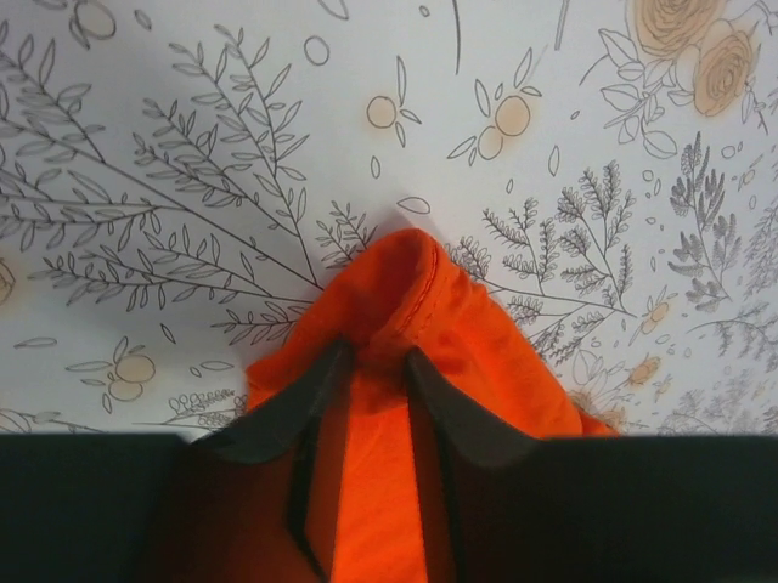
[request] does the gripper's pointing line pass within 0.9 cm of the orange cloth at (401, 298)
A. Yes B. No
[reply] B.
